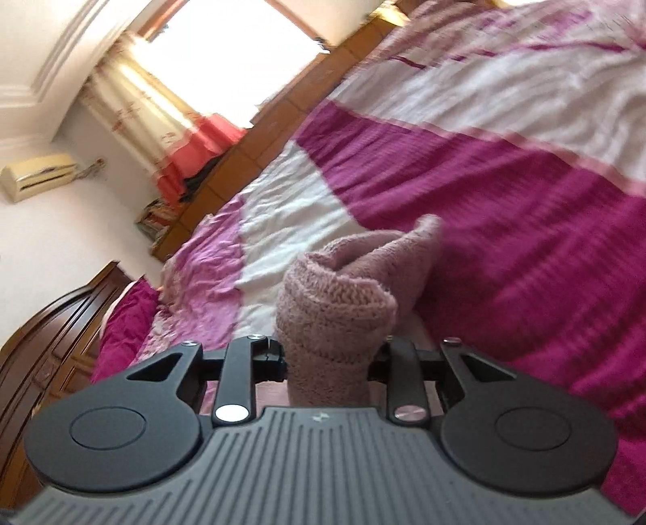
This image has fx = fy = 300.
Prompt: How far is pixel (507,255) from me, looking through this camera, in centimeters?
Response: I'd estimate 17.8 cm.

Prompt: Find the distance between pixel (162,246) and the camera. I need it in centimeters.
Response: The camera is 227.8 cm from pixel (162,246).

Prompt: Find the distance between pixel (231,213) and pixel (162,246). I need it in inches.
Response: Looks like 63.0 in.

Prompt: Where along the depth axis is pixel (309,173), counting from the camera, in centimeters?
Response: Maybe 72.4 cm.

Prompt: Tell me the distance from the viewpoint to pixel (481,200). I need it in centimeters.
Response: Approximately 22.4 cm.

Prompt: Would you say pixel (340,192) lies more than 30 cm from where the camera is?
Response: Yes.

